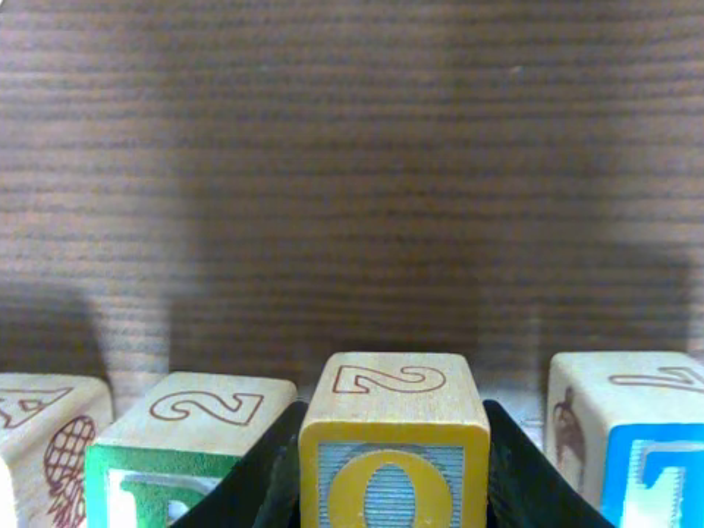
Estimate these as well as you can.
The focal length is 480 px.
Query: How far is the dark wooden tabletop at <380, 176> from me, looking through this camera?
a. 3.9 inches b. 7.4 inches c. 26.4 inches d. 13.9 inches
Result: a
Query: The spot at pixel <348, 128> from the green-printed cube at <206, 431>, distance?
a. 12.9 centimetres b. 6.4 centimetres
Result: b
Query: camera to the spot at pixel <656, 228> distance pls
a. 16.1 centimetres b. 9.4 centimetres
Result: b
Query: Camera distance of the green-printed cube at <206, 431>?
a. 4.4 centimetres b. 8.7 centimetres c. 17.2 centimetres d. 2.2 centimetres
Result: b
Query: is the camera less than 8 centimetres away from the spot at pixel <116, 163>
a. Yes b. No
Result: b
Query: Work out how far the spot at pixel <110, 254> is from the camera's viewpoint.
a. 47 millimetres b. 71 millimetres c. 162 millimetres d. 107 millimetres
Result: d
